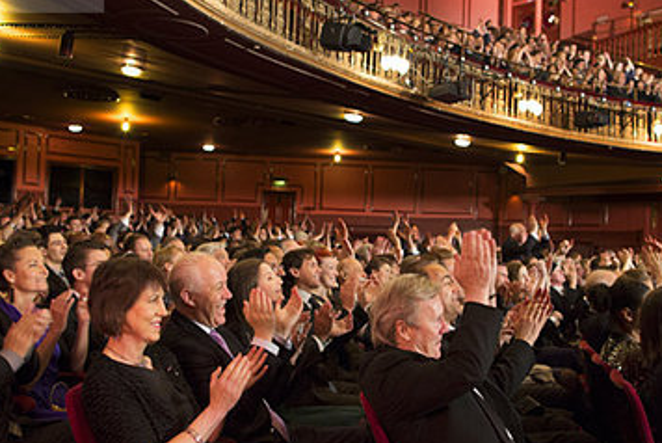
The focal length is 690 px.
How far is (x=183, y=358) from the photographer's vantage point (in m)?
2.35

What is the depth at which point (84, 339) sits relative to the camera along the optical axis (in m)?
2.99

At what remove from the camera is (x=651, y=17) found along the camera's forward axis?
1567 centimetres

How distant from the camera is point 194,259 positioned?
8.14ft

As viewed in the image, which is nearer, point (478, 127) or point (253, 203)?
point (478, 127)

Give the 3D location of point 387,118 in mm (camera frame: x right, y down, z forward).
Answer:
(861, -1539, 10305)

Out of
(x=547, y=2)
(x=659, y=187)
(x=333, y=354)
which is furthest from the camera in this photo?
(x=547, y=2)

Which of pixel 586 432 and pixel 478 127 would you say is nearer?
pixel 586 432

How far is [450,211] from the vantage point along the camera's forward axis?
1567cm

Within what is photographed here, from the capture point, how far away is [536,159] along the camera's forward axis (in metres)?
14.6

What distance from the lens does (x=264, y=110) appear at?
409 inches

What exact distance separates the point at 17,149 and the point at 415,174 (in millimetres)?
8093

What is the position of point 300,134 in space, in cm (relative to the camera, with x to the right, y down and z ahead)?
(-54, -157, 1271)

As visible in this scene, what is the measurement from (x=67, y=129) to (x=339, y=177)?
5.63m

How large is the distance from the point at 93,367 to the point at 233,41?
532 cm

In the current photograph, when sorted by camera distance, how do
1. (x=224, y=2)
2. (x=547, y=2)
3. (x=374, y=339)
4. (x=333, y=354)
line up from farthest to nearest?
(x=547, y=2), (x=224, y=2), (x=333, y=354), (x=374, y=339)

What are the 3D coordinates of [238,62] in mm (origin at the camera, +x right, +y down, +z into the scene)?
(-954, -1666, 7379)

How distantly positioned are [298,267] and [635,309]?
1938 mm

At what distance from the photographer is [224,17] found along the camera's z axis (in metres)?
6.22

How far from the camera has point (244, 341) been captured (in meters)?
2.90

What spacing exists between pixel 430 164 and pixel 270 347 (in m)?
13.5

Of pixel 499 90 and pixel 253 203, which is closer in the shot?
pixel 499 90

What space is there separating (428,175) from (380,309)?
1379cm
